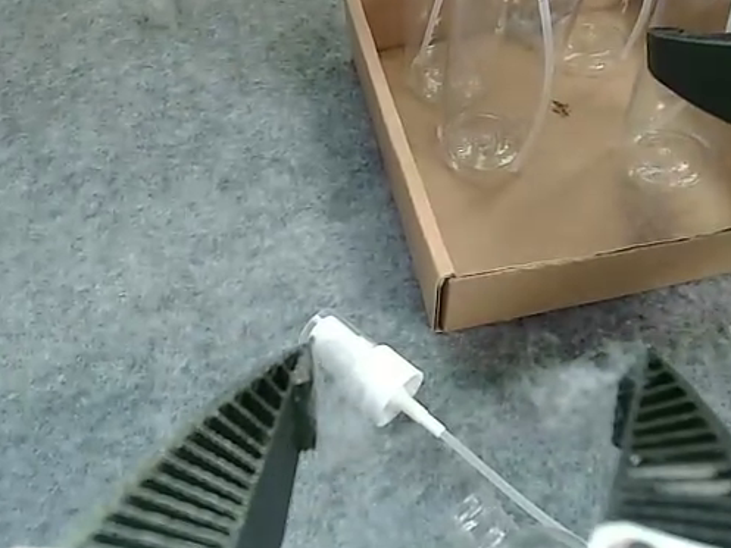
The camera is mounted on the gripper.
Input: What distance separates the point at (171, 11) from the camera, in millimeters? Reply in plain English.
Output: The point at (171, 11) appears at a camera distance of 334 mm.
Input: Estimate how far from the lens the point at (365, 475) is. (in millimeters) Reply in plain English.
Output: From the lens, the point at (365, 475) is about 218 mm away.
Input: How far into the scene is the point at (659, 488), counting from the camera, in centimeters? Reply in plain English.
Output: The camera sees the point at (659, 488) at a depth of 9.0 cm.
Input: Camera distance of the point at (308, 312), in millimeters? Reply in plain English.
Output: Measured from the camera, the point at (308, 312) is 247 mm away.
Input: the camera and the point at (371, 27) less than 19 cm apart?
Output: Nope
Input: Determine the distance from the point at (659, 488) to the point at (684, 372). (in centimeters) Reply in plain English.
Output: The distance of the point at (659, 488) from the point at (684, 372) is about 15.9 cm.
